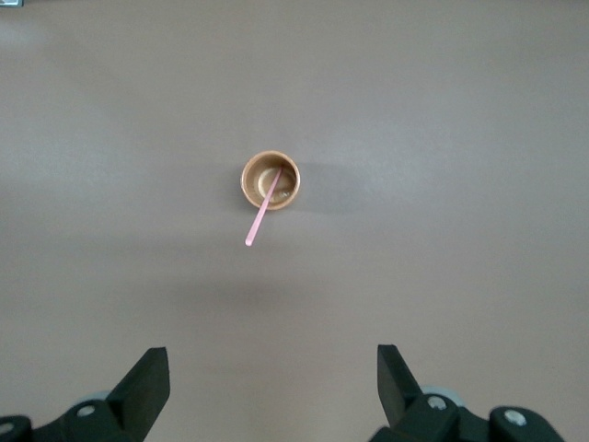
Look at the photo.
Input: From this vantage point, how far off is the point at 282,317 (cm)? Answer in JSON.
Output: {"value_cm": 62.9}
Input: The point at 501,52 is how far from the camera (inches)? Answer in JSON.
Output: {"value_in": 22.8}
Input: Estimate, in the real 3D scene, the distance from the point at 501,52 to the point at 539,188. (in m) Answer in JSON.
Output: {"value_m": 0.232}
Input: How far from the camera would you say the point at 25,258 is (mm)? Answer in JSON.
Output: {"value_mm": 645}
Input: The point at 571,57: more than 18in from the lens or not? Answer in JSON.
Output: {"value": true}
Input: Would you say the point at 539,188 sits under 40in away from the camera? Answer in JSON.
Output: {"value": true}
